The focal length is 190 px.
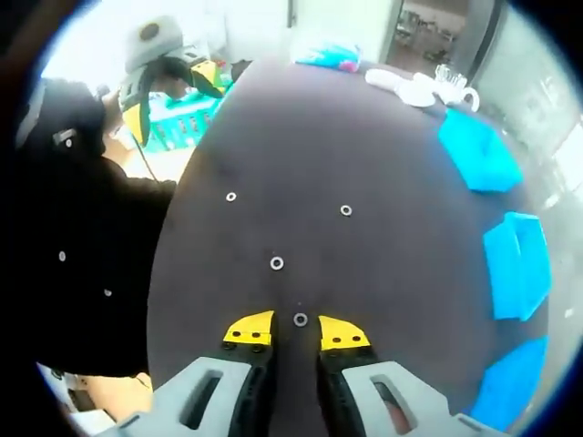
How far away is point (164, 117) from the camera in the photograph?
902mm

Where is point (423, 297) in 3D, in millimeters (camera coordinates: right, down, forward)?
(106, 63, 135)

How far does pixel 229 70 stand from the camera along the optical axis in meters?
1.054

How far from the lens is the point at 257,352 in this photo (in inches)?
2.67

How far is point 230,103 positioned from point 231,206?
19.1cm

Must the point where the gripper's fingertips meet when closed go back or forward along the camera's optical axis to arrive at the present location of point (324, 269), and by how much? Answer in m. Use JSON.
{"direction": "forward", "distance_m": 0.019}

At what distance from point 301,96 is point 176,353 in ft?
1.139

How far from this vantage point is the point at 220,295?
0.136 metres

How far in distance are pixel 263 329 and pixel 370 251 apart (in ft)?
0.345

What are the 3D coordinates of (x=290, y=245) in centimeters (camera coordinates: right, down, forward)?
(-0.9, 1.7, 15.4)

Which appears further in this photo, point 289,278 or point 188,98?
point 188,98

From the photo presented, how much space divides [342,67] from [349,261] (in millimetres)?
379

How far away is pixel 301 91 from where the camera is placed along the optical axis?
0.825 feet

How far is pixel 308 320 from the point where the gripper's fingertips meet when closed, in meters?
0.017

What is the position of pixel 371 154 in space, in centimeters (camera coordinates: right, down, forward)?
(7.8, -7.9, 19.7)

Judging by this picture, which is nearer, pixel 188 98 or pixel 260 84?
pixel 260 84

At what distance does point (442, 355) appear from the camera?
0.362 feet

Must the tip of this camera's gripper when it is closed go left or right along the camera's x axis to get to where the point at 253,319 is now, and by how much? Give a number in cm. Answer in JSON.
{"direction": "left", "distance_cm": 3.8}

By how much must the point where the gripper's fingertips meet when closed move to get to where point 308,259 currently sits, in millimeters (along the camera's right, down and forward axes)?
(-6, -28, 22)

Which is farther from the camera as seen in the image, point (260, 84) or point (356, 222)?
point (260, 84)

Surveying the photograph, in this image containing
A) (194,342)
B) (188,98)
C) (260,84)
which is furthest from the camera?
(188,98)

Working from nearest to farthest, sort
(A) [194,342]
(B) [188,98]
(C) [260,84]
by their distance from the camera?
(A) [194,342], (C) [260,84], (B) [188,98]

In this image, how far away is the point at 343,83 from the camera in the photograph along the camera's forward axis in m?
0.272

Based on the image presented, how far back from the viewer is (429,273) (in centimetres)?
14.4

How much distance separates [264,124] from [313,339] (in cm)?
23.4

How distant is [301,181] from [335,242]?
66mm

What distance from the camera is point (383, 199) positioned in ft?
0.566
